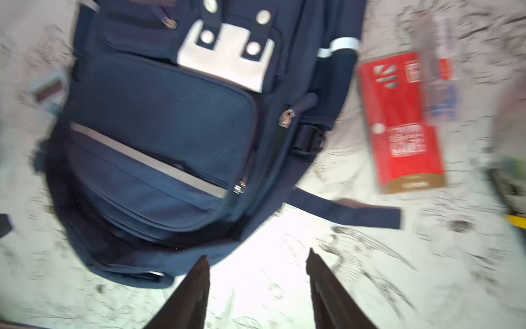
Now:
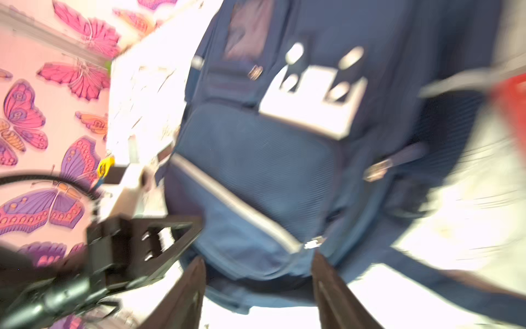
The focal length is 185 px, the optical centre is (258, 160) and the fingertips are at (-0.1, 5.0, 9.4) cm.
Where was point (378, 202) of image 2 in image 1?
[288, 145]
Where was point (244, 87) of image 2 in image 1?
[155, 39]
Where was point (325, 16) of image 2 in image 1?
out of view
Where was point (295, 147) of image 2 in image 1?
[216, 102]
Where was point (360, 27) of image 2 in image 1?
out of view
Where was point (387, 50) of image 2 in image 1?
[292, 17]
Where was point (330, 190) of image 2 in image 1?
[250, 139]
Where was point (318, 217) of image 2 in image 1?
[239, 164]
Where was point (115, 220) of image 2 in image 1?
out of view
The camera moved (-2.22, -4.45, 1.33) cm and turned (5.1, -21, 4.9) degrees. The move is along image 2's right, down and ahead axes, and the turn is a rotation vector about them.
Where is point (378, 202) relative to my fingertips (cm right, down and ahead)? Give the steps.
In image 1: (288, 145)
Lens distortion: small, but non-square pixels can throw off triangulation
Depth by eye ≈ 16.6 cm
Right of the camera ≈ 10.8 cm
Down from the camera ≈ 3.5 cm
From the fingertips = (right, down, depth) − fingertips = (10.8, 3.5, 16.6) − (-0.1, 5.0, 9.4) = (10.9, -1.5, 7.2) cm
Between the fingers? no
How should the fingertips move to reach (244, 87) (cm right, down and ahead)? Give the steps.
In image 1: (155, 39)
Lens distortion: small, but non-square pixels can throw off triangulation
Depth by eye ≈ 25.4 cm
Right of the camera ≈ -1.9 cm
Down from the camera ≈ -9.3 cm
From the fingertips = (right, down, depth) − fingertips = (-1.9, -9.3, 25.4) − (-0.1, 5.0, 9.4) = (-1.8, -14.3, 16.0) cm
Between the fingers? no
